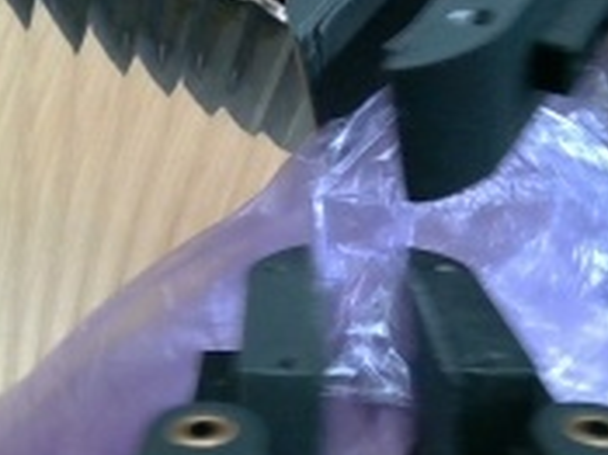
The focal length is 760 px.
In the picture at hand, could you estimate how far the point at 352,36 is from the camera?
113mm

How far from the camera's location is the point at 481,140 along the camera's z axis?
9.7cm

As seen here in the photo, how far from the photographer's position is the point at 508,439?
0.242ft

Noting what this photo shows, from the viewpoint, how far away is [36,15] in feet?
0.62

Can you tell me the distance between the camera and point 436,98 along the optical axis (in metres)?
0.09

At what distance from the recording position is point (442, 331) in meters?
0.08

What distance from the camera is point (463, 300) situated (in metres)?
0.09
